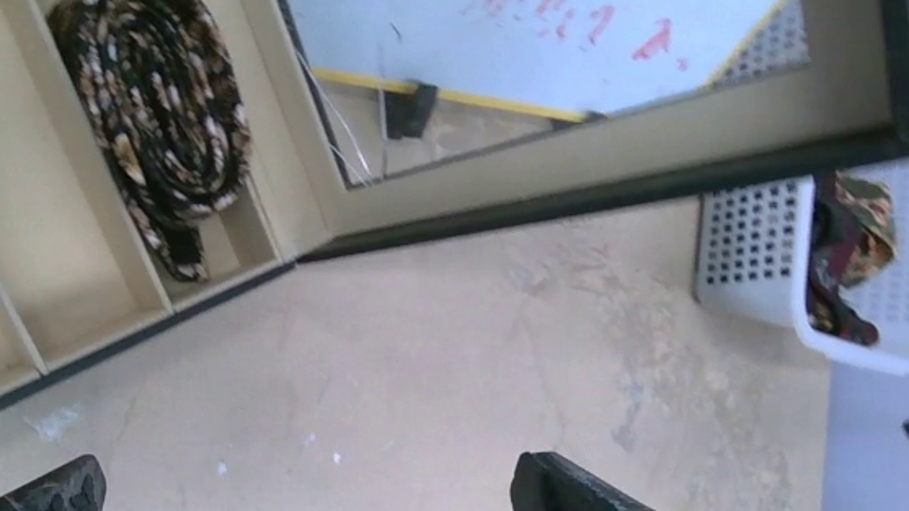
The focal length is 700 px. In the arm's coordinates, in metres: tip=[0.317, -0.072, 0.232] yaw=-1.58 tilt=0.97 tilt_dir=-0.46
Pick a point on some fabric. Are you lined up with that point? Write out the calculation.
Fabric: pixel (137, 38)
Where the gripper would land if it went straight down: (88, 406)
Gap right in the picture: about 0.006 m
Gap up in the picture: about 0.158 m
Picture right, in the arm's axes = (cos(yaw), sin(yaw)) = (cos(-1.58), sin(-1.58)) = (-0.009, -1.000)
Picture up, in the arm's axes = (-sin(yaw), cos(yaw)) = (1.000, -0.009)
Move = gap right * picture right + gap up * picture up = 0.006 * (-0.009, -1.000) + 0.158 * (1.000, -0.009) = (0.158, -0.007) m
Goal = tip + move = (0.317, -0.072) + (0.158, -0.007) = (0.475, -0.079) m
Distance to move = sqrt(0.158^2 + (-0.007)^2) = 0.158 m
Lined up (within 0.02 m)? 0.158 >= 0.02, so no
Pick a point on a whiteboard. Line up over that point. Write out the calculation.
Whiteboard: pixel (542, 33)
Where the gripper would land if it went straight down: (88, 406)
Gap right in the picture: about 0.231 m
Gap up in the picture: about 0.212 m
Picture right, in the arm's axes = (cos(yaw), sin(yaw)) = (cos(-1.58), sin(-1.58)) = (-0.009, -1.000)
Picture up, in the arm's axes = (-sin(yaw), cos(yaw)) = (1.000, -0.009)
Move = gap right * picture right + gap up * picture up = 0.231 * (-0.009, -1.000) + 0.212 * (1.000, -0.009) = (0.210, -0.233) m
Goal = tip + move = (0.317, -0.072) + (0.210, -0.233) = (0.527, -0.305) m
Distance to move = sqrt(0.210^2 + (-0.233)^2) = 0.314 m
Already lined up (within 0.02 m)? 0.314 >= 0.02, so no
